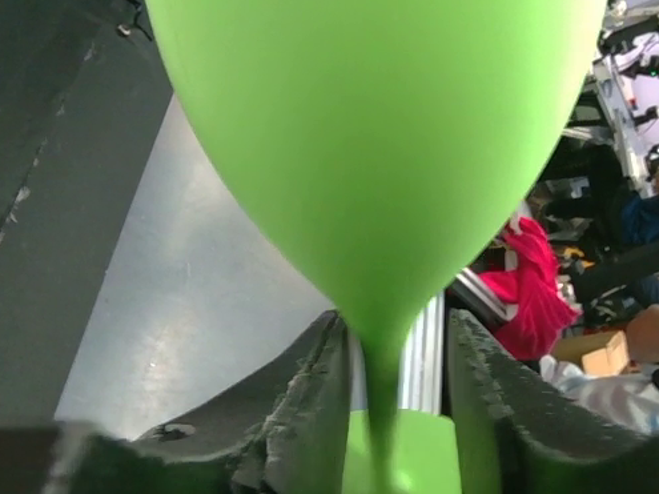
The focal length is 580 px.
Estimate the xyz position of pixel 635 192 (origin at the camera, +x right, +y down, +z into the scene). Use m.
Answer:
(1.519, -0.272, 2.686)

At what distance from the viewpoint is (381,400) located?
0.13 m

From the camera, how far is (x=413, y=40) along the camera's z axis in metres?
0.08

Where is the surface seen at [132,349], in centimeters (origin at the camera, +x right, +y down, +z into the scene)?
(-13.1, 6.9, 41.0)

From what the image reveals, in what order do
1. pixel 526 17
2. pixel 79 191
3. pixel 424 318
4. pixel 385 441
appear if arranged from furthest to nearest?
pixel 424 318
pixel 79 191
pixel 385 441
pixel 526 17

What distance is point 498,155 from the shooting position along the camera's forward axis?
91 millimetres

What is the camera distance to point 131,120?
17.68 inches

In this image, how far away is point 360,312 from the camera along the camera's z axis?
11.1 centimetres

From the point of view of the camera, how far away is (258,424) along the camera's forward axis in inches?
3.07

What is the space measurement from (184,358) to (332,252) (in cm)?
36.5

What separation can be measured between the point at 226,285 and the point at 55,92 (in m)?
0.18

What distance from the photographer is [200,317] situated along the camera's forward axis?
1.509 ft

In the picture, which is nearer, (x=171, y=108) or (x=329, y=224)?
(x=329, y=224)

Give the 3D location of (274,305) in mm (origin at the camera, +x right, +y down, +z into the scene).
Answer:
(-47, 53, 529)

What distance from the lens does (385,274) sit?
0.339ft

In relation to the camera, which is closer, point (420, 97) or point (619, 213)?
point (420, 97)

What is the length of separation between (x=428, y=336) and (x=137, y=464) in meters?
0.72

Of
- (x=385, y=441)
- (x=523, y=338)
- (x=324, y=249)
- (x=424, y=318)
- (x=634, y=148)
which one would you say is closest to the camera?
(x=324, y=249)

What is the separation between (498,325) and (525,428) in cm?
87.4

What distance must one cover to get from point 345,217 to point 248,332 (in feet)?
1.36

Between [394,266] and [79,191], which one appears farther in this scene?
[79,191]

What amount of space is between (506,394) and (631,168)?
9.472 ft

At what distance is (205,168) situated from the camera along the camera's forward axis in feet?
1.64
